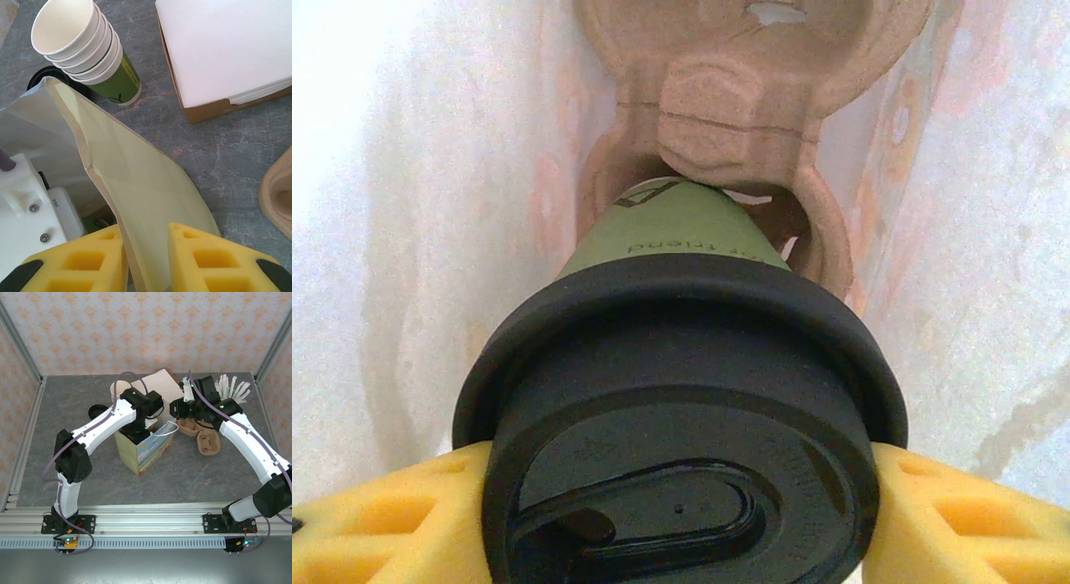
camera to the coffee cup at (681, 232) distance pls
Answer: 9.9 cm.
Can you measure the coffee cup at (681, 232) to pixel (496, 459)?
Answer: 5.4 cm.
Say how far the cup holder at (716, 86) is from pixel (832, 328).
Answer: 9.3 cm.
